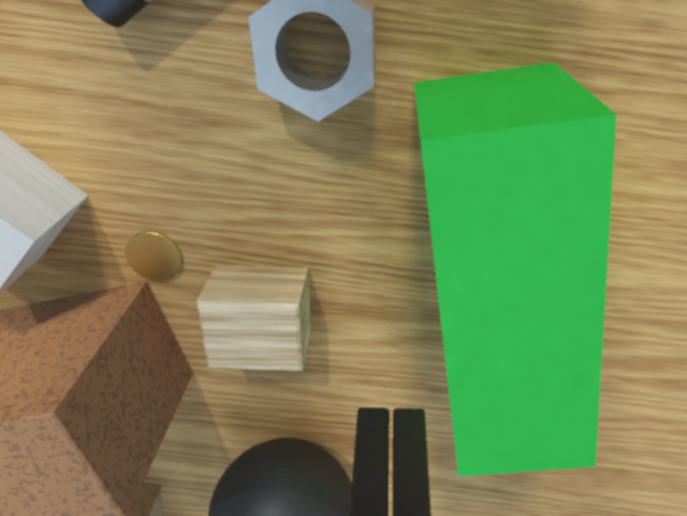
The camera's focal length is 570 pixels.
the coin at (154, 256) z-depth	24.8 cm
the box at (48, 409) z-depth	19.0 cm
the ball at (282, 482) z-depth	25.1 cm
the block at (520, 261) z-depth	16.3 cm
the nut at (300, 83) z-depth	19.3 cm
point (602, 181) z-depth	14.9 cm
